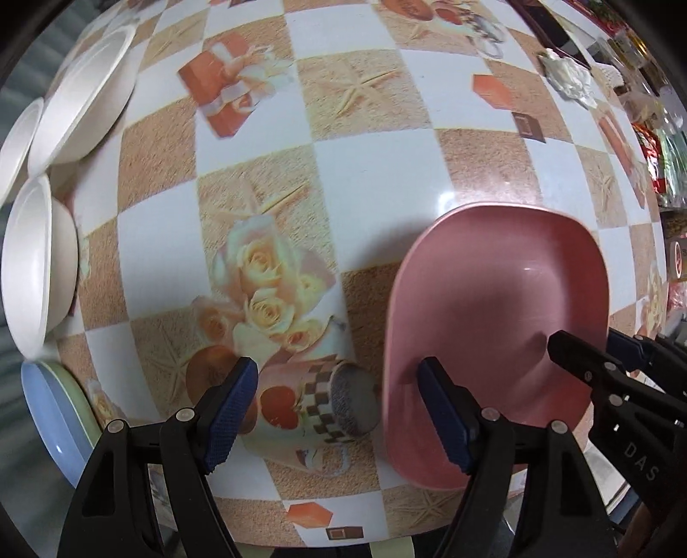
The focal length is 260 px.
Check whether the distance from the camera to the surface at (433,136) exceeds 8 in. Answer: nope
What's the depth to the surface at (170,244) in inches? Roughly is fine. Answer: 5
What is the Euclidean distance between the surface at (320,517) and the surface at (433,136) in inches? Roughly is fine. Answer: 10
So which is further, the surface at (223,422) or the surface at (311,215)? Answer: surface at (311,215)
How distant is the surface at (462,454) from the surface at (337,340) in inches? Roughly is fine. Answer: 3
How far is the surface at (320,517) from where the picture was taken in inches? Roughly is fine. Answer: 5
